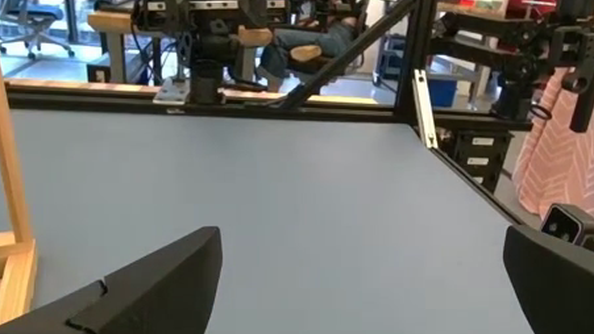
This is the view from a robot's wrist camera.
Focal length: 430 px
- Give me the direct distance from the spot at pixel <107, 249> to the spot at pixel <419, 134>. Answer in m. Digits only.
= 0.606
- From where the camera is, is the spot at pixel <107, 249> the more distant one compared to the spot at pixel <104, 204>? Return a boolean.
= false
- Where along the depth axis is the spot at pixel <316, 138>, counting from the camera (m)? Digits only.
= 0.732
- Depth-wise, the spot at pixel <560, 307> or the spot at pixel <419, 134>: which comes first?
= spot at pixel <560, 307>
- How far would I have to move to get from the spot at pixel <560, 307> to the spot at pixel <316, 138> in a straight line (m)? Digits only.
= 0.654
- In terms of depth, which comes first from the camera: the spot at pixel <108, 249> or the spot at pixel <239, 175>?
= spot at pixel <108, 249>
